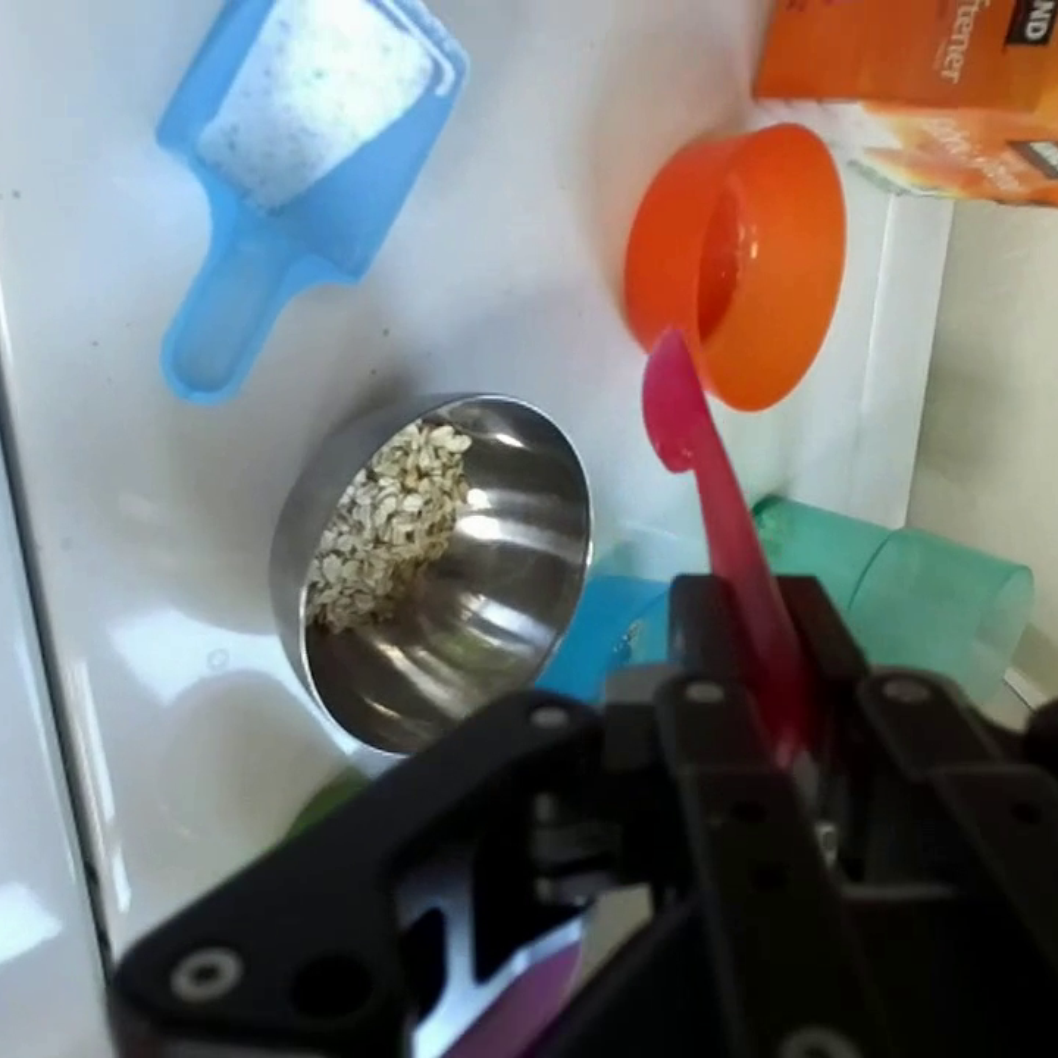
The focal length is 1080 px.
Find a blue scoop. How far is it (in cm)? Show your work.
Pixel: (243, 296)
Edge pixels: (159, 126), (383, 240)
Span in the image = √((383 - 159)² + (240 - 126)²) = 251 px
Actual span ≈ 6.7 cm
Distance from the camera = focal length × actual span / span in the image = 1080 × 6.7 / 251 = 28.8 cm
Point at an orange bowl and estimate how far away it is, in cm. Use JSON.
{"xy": [783, 281], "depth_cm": 50.5}
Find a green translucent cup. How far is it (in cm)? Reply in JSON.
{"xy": [919, 595], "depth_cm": 52.0}
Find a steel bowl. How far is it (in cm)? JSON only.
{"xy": [512, 588], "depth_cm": 39.9}
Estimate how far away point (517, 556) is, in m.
0.396
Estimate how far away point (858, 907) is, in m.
0.094
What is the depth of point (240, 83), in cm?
29.5
